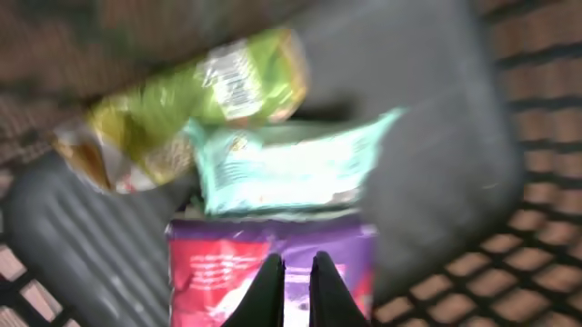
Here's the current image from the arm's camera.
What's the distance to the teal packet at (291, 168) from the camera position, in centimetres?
18.8 centimetres

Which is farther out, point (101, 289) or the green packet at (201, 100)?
Point (101, 289)

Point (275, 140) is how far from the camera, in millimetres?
181 millimetres

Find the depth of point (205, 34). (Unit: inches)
5.5 inches

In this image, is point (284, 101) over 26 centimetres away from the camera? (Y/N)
N

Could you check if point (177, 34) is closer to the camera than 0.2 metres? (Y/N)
Y

